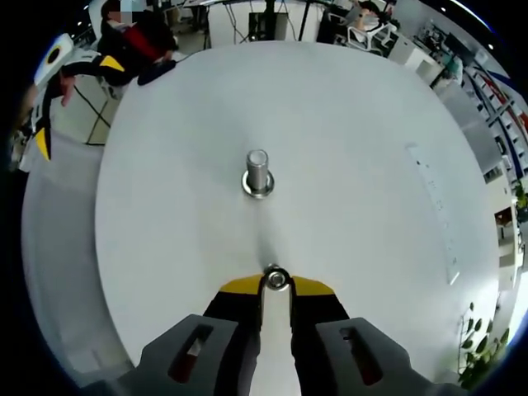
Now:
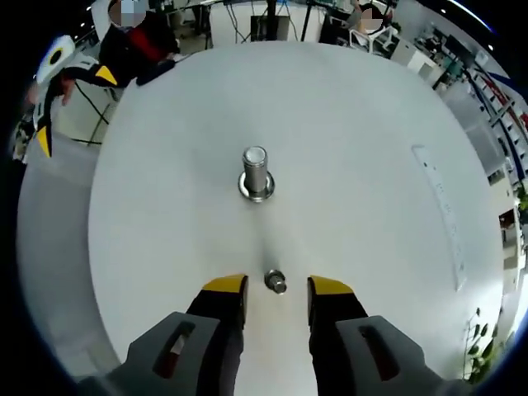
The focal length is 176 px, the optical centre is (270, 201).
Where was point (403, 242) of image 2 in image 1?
[397, 238]
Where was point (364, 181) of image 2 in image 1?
[359, 180]
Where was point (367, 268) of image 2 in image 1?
[362, 262]
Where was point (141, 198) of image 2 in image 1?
[146, 196]
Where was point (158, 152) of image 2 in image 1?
[162, 152]
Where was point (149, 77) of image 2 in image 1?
[150, 77]
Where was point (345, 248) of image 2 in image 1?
[340, 243]
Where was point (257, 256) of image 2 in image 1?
[258, 250]
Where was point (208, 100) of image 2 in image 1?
[209, 101]
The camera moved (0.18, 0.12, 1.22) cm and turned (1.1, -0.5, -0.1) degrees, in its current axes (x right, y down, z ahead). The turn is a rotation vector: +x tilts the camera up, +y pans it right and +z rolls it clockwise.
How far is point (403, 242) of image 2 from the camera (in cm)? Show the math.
Match in image 1: (397, 238)
Lens distortion: too large to triangulate
Estimated depth ≈ 17.8 cm
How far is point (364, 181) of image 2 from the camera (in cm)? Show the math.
Match in image 1: (359, 180)
Lens distortion: too large to triangulate
Estimated depth ≈ 20.3 cm
